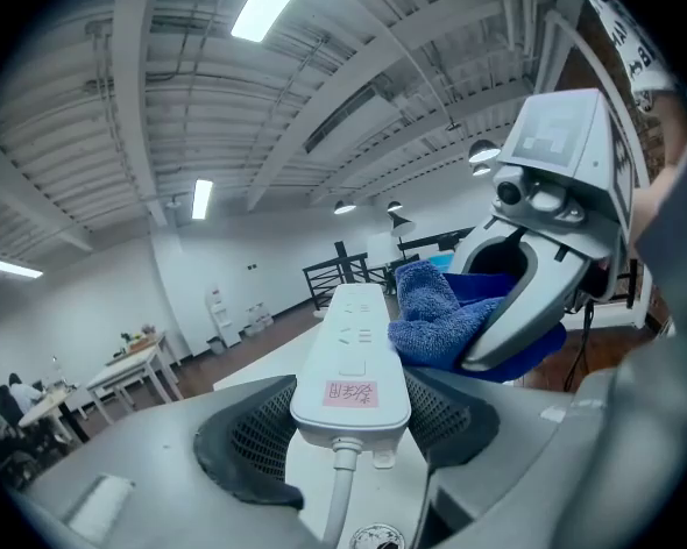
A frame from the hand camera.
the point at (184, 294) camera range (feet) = 8.6
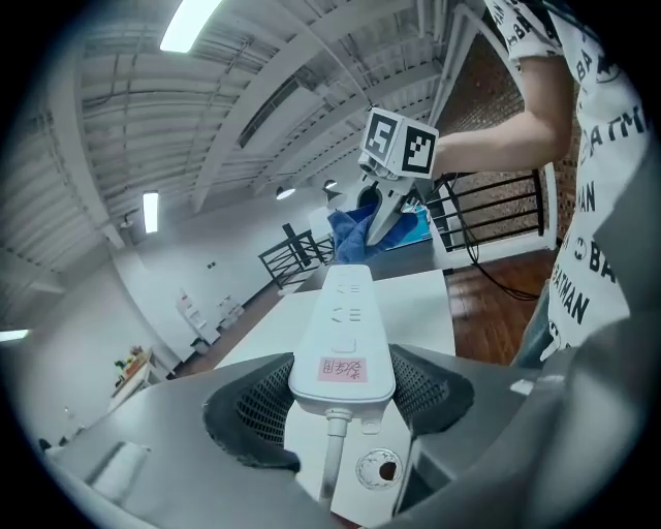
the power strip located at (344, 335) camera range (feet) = 0.4
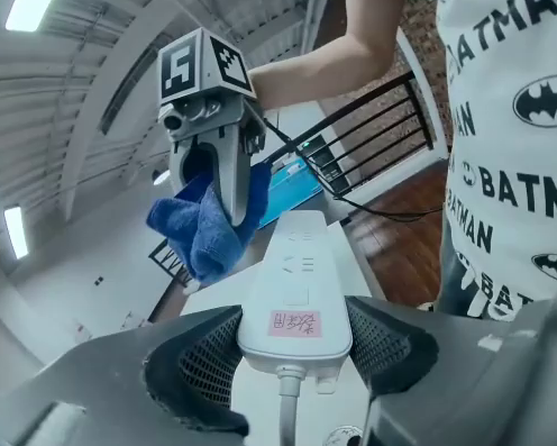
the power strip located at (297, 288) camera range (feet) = 0.3
